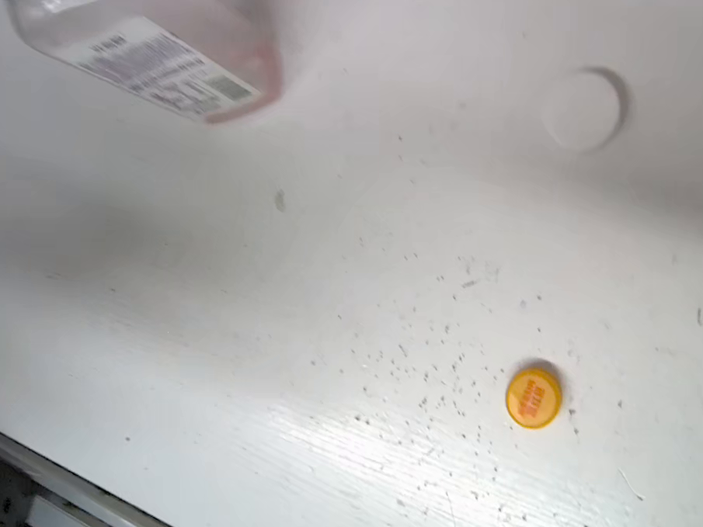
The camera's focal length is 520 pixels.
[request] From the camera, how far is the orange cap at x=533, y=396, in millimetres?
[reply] 262 millimetres.
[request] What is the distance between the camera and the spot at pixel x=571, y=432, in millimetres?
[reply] Somewhere near 263 millimetres.
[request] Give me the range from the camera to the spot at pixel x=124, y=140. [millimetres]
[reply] About 401 millimetres.
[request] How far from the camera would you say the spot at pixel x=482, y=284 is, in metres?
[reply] I'd estimate 0.288 metres.
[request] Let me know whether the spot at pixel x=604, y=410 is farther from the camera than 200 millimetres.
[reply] Yes.
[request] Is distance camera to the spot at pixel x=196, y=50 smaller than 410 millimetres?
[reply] Yes.
